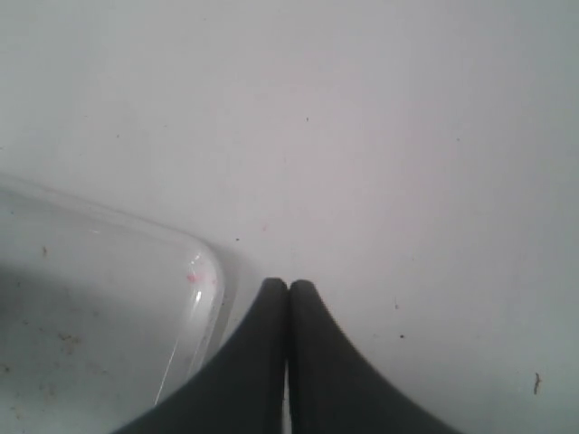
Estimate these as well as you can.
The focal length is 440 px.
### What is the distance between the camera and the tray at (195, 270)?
In this image, the depth of the tray at (195, 270) is roughly 27.1 centimeters.

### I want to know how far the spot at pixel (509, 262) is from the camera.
The camera is separated from the spot at pixel (509, 262) by 31.6 centimeters.

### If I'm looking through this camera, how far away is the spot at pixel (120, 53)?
The estimated depth of the spot at pixel (120, 53) from the camera is 28.6 centimeters.

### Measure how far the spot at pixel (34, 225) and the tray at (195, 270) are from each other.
From the spot at pixel (34, 225) to the tray at (195, 270) it is 9.5 centimeters.

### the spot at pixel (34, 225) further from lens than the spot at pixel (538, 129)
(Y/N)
N

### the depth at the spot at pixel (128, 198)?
The distance from the camera to the spot at pixel (128, 198) is 27.2 centimeters.

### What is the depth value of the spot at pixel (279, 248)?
The camera is separated from the spot at pixel (279, 248) by 28.6 centimeters.

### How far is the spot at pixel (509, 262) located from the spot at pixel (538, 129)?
Straight-line distance, the spot at pixel (509, 262) to the spot at pixel (538, 129): 10.5 centimeters.

